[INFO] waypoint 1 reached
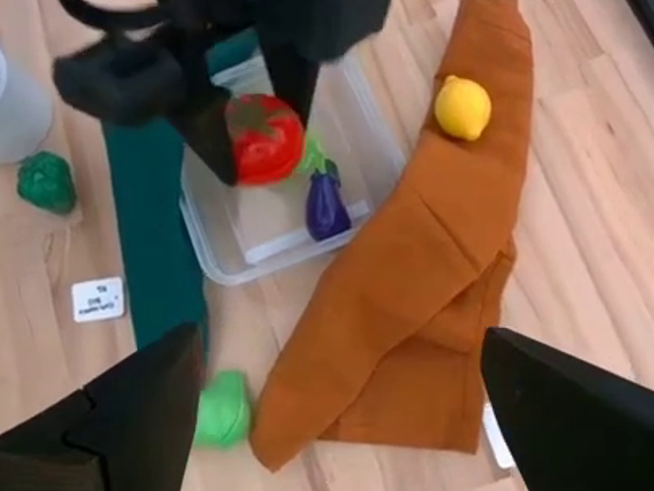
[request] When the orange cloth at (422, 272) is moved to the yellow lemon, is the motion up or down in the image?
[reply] Up.
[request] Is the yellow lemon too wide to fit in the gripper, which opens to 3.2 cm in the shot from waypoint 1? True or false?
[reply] True.
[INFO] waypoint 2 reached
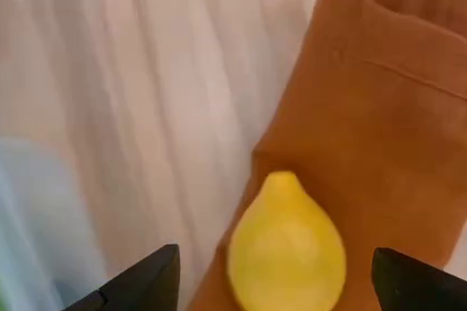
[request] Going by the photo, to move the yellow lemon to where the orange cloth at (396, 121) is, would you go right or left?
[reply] Right.
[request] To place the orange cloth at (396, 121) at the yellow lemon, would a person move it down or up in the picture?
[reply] Down.
